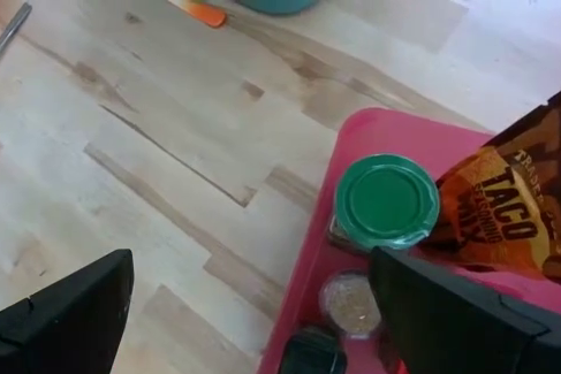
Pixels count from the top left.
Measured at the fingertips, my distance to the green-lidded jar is 8.7 cm.
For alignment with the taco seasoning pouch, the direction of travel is right.
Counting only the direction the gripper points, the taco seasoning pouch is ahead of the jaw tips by 6.8 cm.
